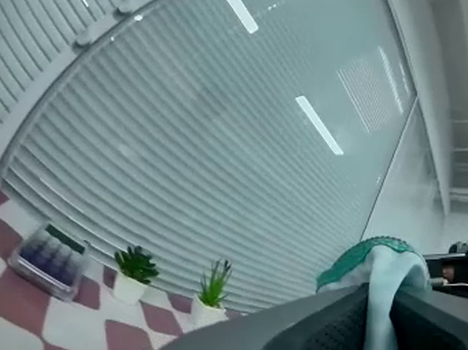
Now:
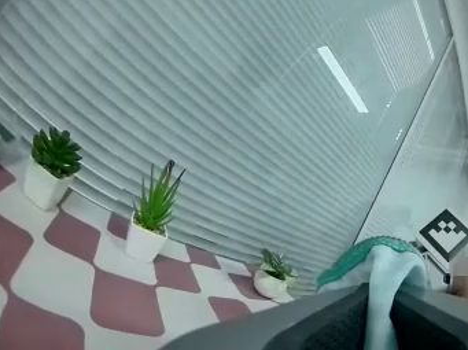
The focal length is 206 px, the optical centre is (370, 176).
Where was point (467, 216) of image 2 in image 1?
[444, 242]
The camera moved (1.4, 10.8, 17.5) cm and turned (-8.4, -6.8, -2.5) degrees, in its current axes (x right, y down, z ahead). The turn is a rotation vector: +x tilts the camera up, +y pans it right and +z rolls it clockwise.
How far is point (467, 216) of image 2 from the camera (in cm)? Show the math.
In image 1: (444, 242)
Lens distortion: too large to triangulate
Estimated depth ≈ 281.2 cm
